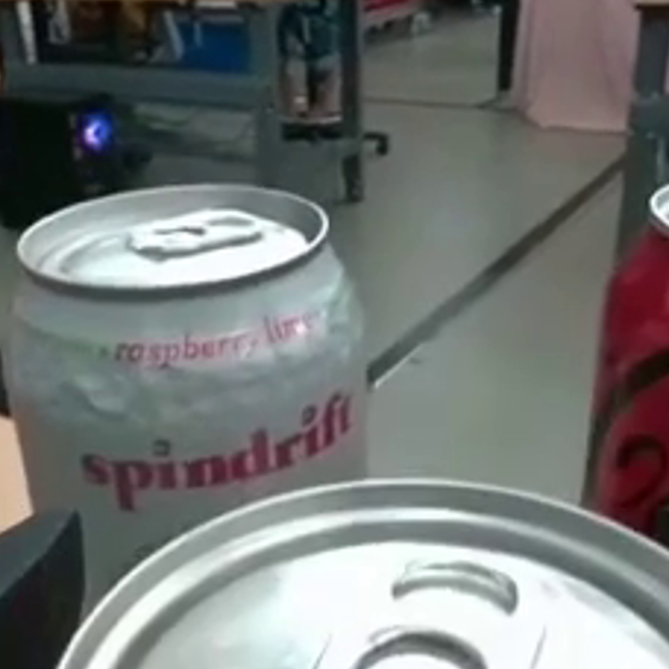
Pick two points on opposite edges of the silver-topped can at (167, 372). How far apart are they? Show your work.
Physical size ≈ 6.1 cm
Edges: (18, 426), (355, 306)
Size in the image = √((355 − 18)² + (426 − 306)²) = 358 px
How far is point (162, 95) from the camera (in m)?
3.005
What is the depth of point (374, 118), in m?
4.561
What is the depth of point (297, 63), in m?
3.608
